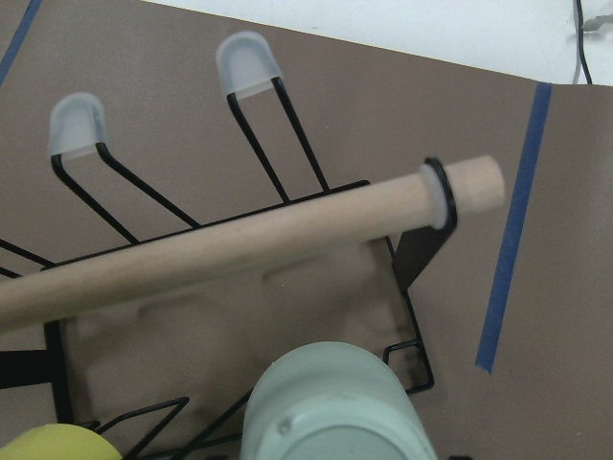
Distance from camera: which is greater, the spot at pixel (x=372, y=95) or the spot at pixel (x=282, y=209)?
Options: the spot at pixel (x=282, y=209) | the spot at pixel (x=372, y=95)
the spot at pixel (x=372, y=95)
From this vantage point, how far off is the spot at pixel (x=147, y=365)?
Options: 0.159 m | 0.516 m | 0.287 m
0.287 m
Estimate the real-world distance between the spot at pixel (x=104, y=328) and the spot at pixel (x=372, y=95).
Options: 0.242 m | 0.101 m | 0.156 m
0.242 m
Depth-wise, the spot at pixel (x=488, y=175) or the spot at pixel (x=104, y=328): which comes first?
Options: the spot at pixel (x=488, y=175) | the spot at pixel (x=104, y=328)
the spot at pixel (x=488, y=175)
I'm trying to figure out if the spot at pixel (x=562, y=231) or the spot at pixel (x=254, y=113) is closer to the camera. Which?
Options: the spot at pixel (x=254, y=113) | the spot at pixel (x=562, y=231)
the spot at pixel (x=562, y=231)
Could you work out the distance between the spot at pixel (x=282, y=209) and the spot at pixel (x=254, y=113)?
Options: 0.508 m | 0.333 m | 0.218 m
0.218 m
